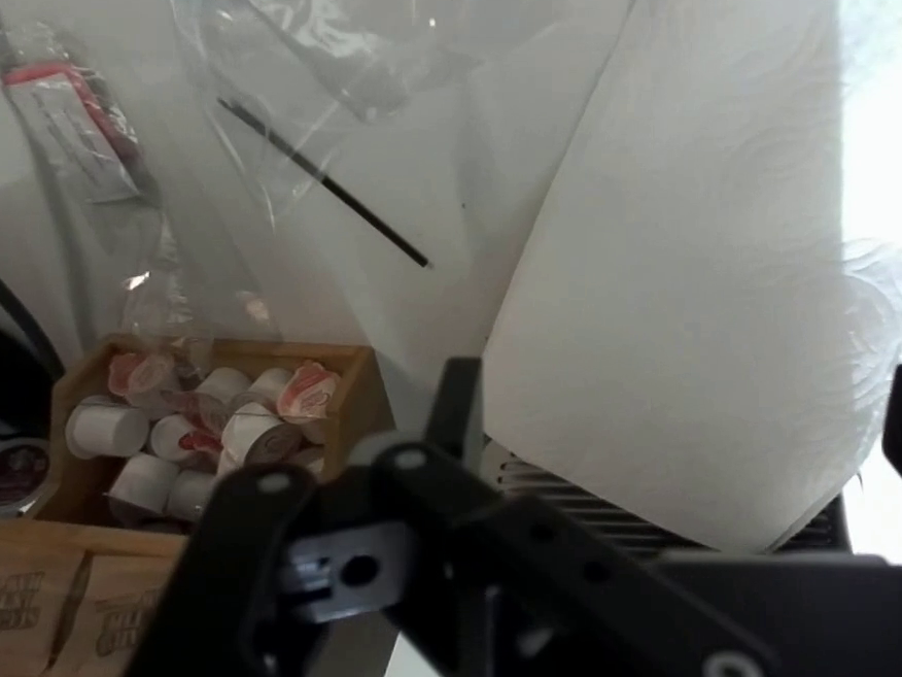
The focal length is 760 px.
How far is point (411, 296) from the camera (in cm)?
39.3
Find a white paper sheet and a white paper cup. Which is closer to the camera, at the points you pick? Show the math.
White paper sheet: at (862, 96), depth ≈ 29.0 cm
White paper cup: at (107, 428), depth ≈ 41.9 cm
Depths: 29.0 < 41.9
Closer: white paper sheet
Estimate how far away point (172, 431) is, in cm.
43.1
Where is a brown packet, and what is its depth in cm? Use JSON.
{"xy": [15, 575], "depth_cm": 33.2}
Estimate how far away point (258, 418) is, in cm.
39.1
